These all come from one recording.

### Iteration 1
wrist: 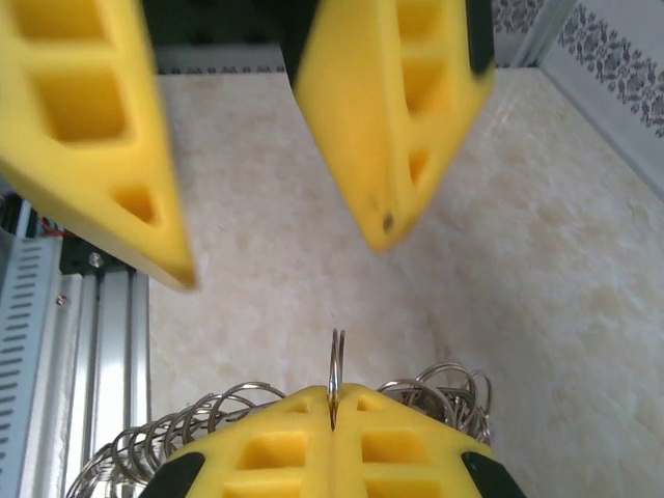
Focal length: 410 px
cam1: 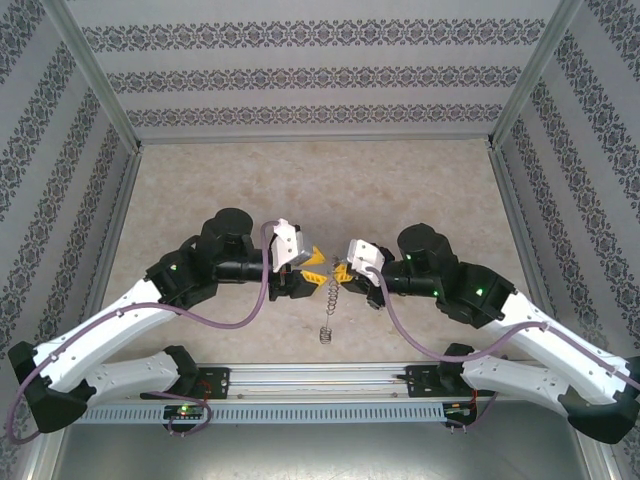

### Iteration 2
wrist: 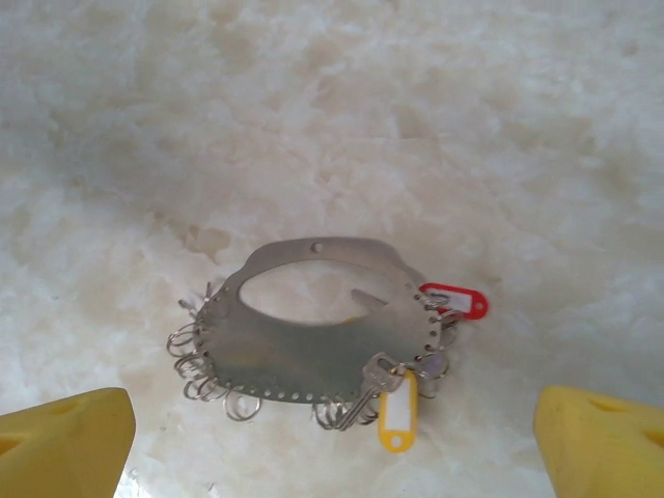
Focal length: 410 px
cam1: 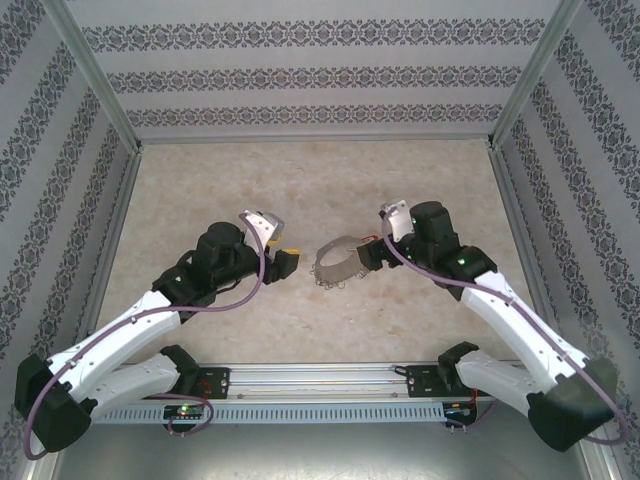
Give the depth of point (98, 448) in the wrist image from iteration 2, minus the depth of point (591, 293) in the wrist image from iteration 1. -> -393 millimetres
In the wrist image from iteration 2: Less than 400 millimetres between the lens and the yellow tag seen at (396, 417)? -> Yes
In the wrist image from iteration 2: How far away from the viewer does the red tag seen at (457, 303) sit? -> Approximately 285 millimetres
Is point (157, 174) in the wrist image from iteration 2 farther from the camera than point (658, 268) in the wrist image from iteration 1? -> No
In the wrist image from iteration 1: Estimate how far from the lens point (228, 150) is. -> Approximately 533 millimetres
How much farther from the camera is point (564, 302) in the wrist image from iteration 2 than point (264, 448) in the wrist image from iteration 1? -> 206 millimetres
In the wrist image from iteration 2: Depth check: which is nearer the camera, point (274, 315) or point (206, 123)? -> Point (274, 315)
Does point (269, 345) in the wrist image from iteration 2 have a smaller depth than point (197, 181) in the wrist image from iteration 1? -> Yes
